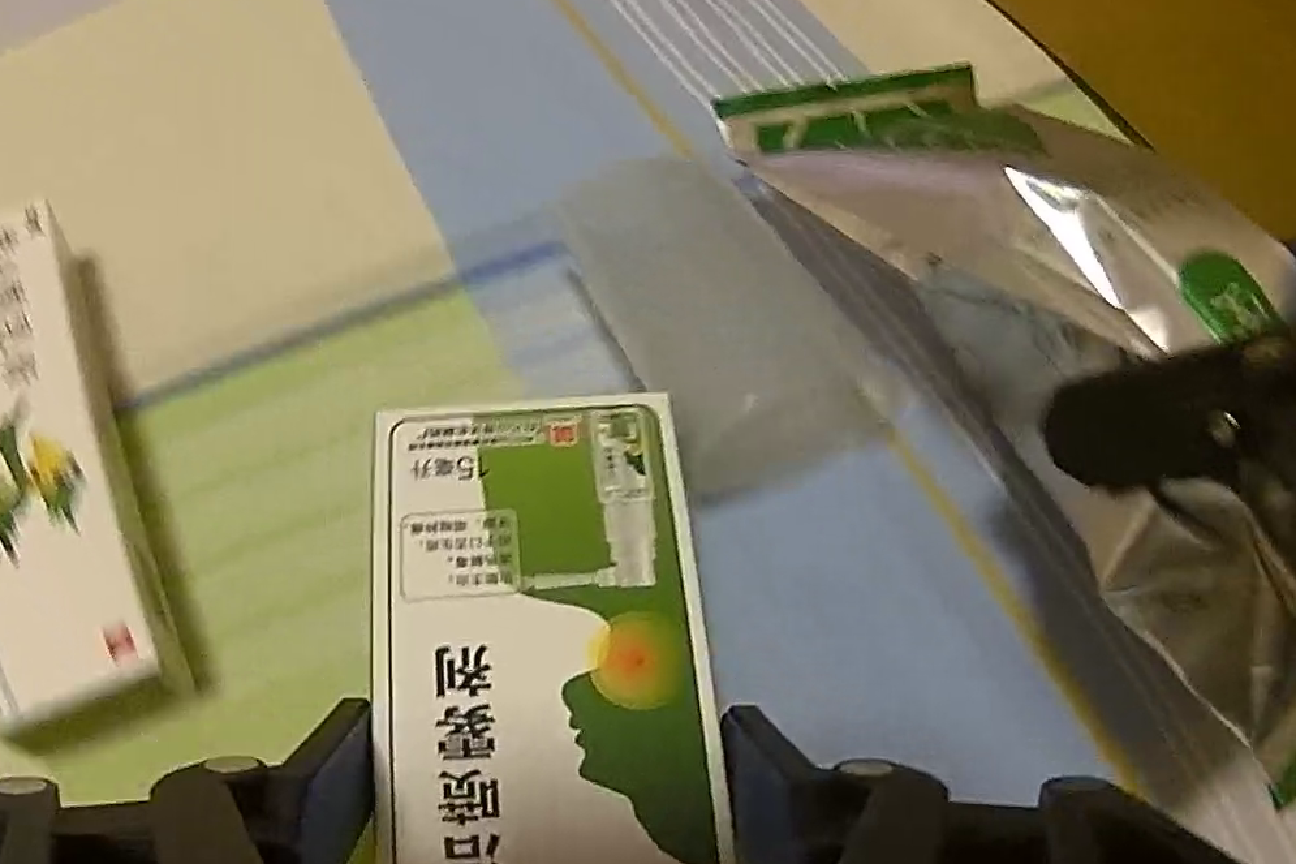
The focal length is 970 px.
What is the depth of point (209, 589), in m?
0.191
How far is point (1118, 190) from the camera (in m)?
0.154
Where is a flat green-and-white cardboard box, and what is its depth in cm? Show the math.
Location: (550, 649)
Edge pixels: (373, 700), (713, 688)
Size in pixels = √((713 - 373)² + (700 - 688)²) = 340 px
Physical size ≈ 5.2 cm
Depth = focal length · physical size / size in pixels = 970 · 5.2 / 340 = 14.8 cm
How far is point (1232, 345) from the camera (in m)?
0.114
